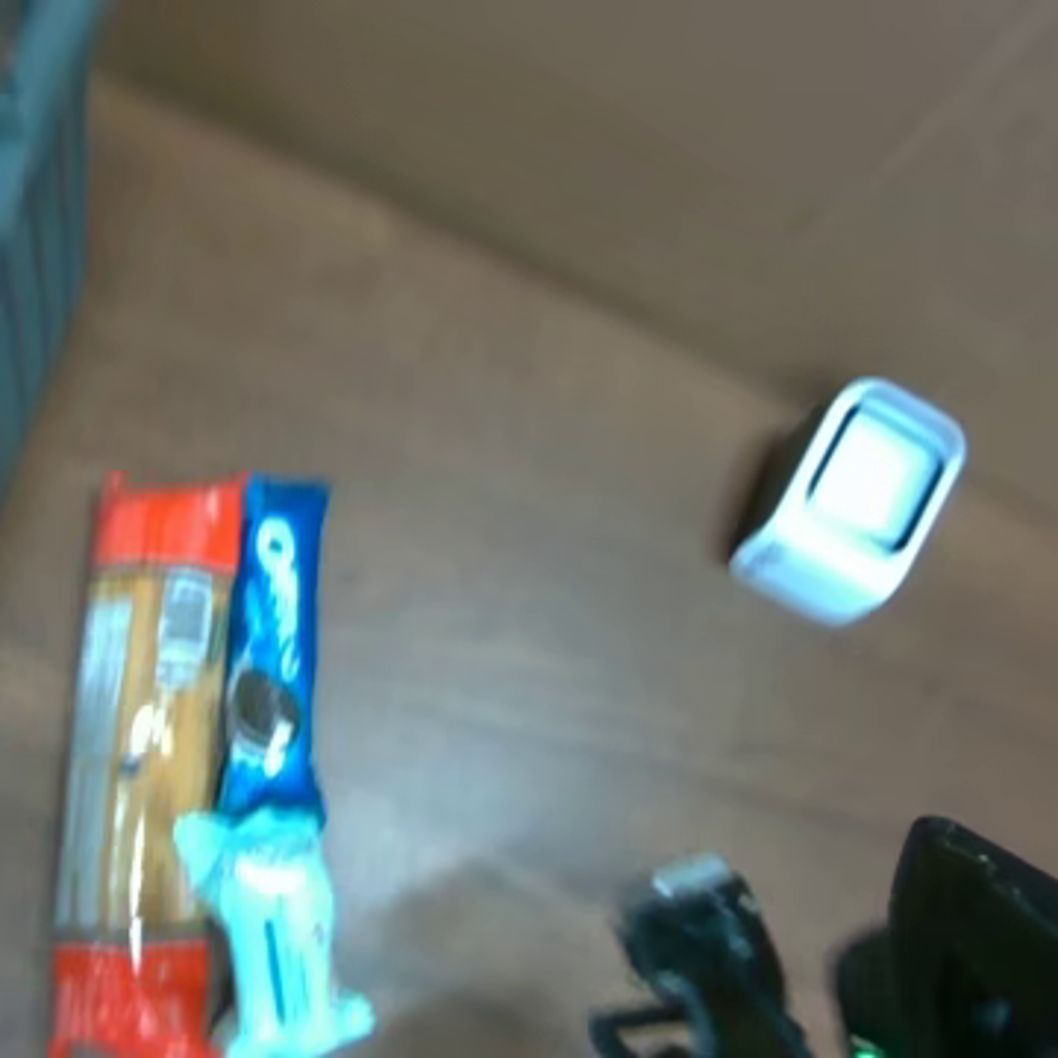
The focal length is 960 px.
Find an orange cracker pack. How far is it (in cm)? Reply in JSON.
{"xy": [168, 539], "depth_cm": 50.7}
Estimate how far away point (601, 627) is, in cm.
59.6
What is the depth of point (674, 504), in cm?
63.8
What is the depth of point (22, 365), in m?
0.455
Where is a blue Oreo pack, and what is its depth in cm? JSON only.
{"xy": [286, 504], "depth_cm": 54.2}
